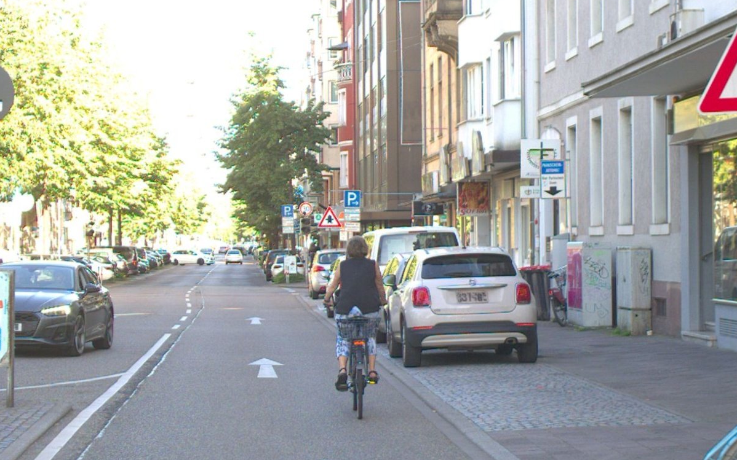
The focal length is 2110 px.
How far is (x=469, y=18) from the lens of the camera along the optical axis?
60.8 m

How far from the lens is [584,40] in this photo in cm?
4273

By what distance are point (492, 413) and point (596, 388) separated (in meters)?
3.24

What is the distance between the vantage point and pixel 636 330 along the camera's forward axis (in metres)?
34.6

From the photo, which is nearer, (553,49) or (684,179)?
(684,179)

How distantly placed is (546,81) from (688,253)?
49.8 feet

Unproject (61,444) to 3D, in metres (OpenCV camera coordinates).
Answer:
(-2.40, 1.67, 16.39)

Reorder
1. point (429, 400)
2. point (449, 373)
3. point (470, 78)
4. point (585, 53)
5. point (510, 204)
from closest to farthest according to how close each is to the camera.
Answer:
point (429, 400), point (449, 373), point (585, 53), point (510, 204), point (470, 78)

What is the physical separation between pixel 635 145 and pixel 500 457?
20.9m

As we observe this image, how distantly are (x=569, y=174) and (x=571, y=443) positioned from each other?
23366 mm

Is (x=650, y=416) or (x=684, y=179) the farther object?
(x=684, y=179)

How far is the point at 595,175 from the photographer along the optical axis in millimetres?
42229

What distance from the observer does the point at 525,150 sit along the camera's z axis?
157ft

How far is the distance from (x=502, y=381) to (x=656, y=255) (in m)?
9.37

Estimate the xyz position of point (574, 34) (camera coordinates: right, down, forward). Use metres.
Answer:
(4.40, -4.17, 45.29)

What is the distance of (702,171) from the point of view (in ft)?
102

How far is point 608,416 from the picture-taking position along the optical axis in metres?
19.4

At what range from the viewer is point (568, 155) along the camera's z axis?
42.7 m

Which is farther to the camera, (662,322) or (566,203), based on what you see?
(566,203)

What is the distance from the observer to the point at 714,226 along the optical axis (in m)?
30.9

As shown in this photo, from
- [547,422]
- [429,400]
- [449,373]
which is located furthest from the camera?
[449,373]

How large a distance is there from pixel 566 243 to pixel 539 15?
17.9 feet

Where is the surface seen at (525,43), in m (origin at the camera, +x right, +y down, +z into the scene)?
(3.69, -4.37, 49.96)
